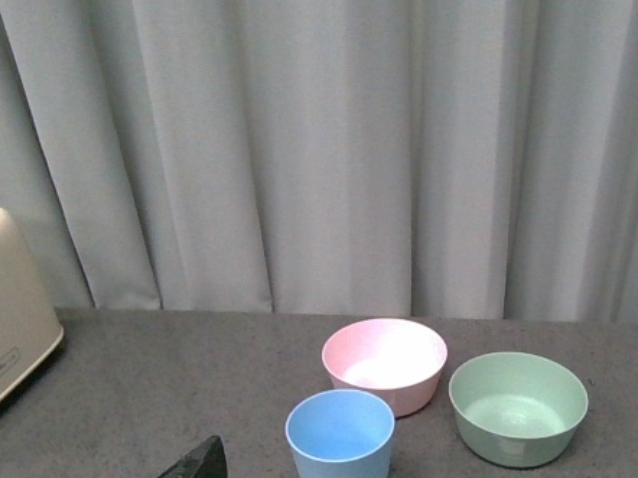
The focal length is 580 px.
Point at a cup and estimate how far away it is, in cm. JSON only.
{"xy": [339, 431], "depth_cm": 45.2}
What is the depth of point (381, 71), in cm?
55.9
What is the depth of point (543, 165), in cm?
64.1
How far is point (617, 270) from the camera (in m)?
0.711
